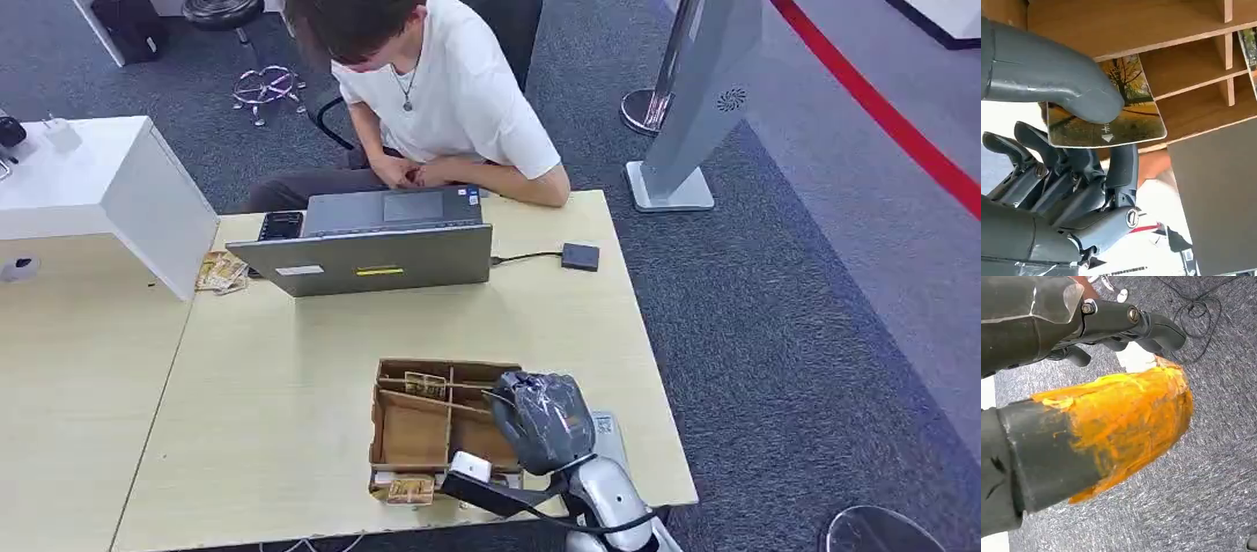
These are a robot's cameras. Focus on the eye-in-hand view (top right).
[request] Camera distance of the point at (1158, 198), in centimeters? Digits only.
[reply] 55.2
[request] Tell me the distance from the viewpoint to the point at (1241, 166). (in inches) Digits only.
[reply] 11.8
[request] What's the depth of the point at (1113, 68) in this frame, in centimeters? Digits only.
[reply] 14.3
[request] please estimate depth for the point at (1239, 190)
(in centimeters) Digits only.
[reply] 28.5
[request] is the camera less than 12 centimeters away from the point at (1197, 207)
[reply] Nope
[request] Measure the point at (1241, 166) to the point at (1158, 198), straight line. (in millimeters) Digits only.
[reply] 278
